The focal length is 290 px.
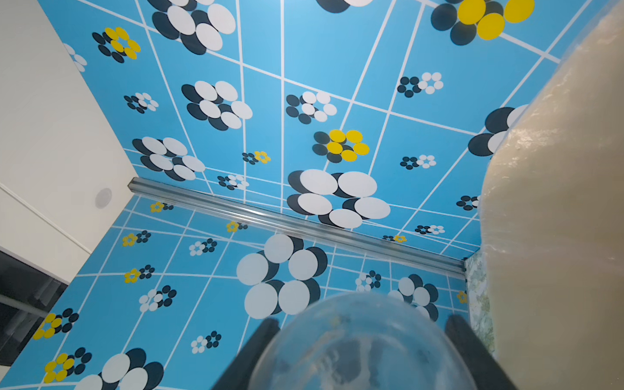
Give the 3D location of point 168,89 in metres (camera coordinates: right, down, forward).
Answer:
(-0.267, -0.190, 0.578)

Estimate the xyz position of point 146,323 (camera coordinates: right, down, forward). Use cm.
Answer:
(-36.5, 26.7, 74.1)

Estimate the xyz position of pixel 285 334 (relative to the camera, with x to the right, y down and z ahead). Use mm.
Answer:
(-7, 37, 89)

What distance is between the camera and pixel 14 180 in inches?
23.59

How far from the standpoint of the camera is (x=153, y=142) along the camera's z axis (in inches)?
28.70

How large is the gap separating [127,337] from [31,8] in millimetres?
612

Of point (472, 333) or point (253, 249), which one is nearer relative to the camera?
point (472, 333)

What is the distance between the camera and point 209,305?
756mm

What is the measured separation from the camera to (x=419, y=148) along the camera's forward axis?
0.51 m

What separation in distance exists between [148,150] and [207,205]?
0.629ft

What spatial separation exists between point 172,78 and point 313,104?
26.7 cm

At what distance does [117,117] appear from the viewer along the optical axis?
692 mm

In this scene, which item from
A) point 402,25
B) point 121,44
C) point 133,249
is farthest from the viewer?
point 133,249

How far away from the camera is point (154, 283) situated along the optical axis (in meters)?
0.78

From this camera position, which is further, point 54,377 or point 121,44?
point 54,377

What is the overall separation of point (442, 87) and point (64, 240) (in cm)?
84.6

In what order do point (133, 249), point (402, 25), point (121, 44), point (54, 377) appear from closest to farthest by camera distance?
point (402, 25)
point (121, 44)
point (54, 377)
point (133, 249)

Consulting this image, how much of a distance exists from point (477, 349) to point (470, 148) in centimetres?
49.2

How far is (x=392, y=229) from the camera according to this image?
29.36 inches

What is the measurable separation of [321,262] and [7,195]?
62.4 centimetres

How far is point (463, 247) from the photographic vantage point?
0.72 m

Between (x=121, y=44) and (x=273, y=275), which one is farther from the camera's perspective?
(x=273, y=275)

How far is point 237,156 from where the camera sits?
682 mm
